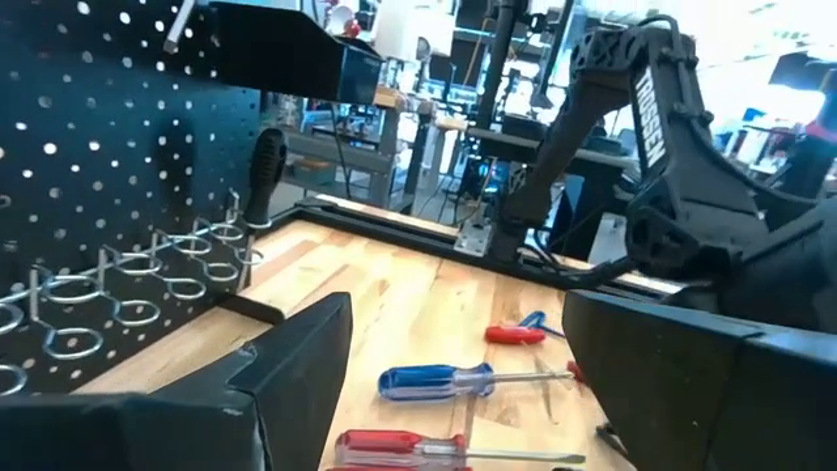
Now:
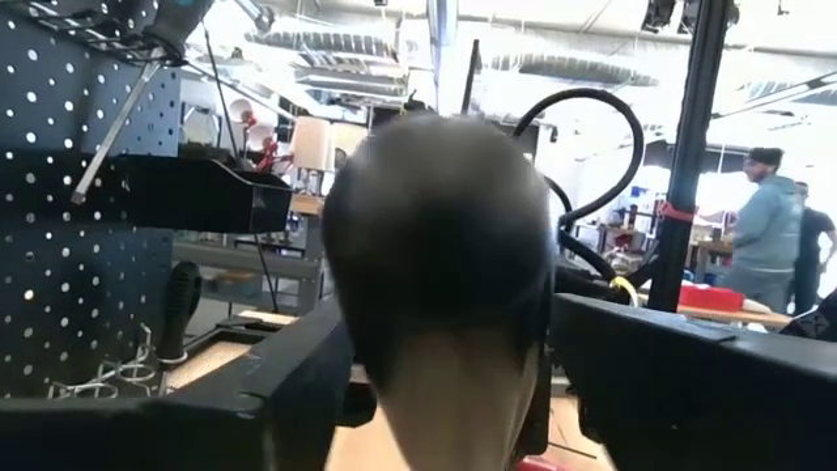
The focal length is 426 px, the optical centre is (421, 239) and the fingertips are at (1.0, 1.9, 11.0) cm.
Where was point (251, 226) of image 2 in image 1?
[339, 93]
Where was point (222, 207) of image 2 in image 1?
[311, 67]
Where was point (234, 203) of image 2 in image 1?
[323, 63]
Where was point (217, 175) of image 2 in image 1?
[307, 29]
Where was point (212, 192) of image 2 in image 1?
[301, 51]
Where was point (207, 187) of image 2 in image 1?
[296, 43]
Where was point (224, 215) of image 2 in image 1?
[312, 75]
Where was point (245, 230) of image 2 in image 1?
[331, 97]
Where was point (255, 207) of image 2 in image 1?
[344, 71]
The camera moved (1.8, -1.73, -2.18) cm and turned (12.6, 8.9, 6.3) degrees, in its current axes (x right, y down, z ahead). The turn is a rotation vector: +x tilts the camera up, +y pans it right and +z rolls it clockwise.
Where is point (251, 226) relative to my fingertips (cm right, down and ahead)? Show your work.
Same point in image 1: (339, 93)
Lens distortion: small
With the camera's turn undone = (339, 93) rotated by (-12.6, -8.9, -6.3) degrees = (263, 201)
Shift in y = 201 - 226 = -25 px
Pixels from centre = 201 - 239 = -38 px
Depth = (focal length × move down - pixels from centre × move ahead) / shift = (426 × (-1.73) - (-38) × (-2.18)) / (-25) = (-736.98 - 82.84) / (-25) = -819.82 / (-25) = 32.8 cm
Right of the camera = (x - centre x) × depth / focal length = (251 - 421) × 32.8 / 426 = -13.1 cm
Down from the camera = (y - centre y) × depth / focal length = (226 - 239) × 32.8 / 426 = -1.0 cm
Offset = (right, down, depth) - fingertips = (-13.1, -1.0, 32.8) - (1.0, 1.9, 11.0) = (-14.1, -2.9, 21.8) cm
Between the fingers? no
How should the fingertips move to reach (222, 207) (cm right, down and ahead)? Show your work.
Same point in image 1: (311, 67)
Lens distortion: small
With the camera's turn undone = (311, 67) rotated by (-12.6, -8.9, -6.3) degrees = (232, 179)
Shift in y = 179 - 207 = -28 px
Pixels from centre = 179 - 239 = -60 px
Depth = (focal length × move down - pixels from centre × move ahead) / shift = (426 × (-1.73) - (-60) × (-2.18)) / (-28) = (-736.98 - 130.8) / (-28) = -867.78 / (-28) = 31.0 cm
Right of the camera = (x - centre x) × depth / focal length = (222 - 421) × 31.0 / 426 = -14.5 cm
Down from the camera = (y - centre y) × depth / focal length = (207 - 239) × 31.0 / 426 = -2.3 cm
Offset = (right, down, depth) - fingertips = (-14.5, -2.3, 31.0) - (1.0, 1.9, 11.0) = (-15.5, -4.2, 20.0) cm
Between the fingers? no
